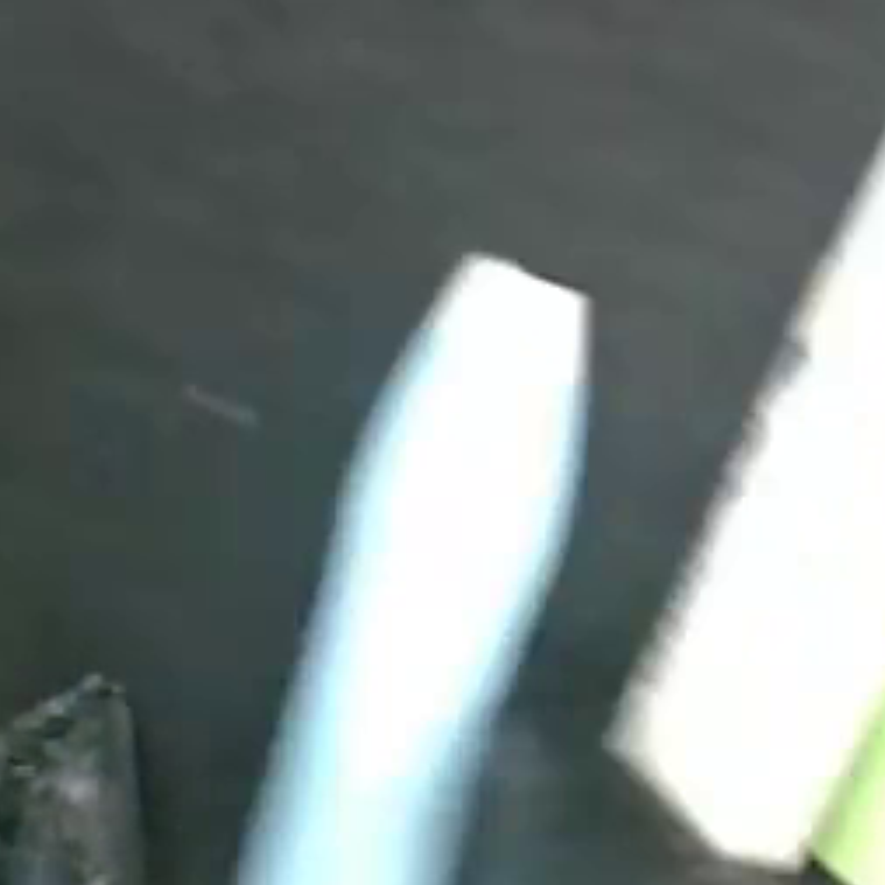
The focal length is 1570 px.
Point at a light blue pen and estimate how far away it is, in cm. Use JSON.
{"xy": [459, 484], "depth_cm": 12.4}
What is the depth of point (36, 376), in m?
0.124
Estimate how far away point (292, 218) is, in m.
0.121
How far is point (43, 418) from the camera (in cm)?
12.5
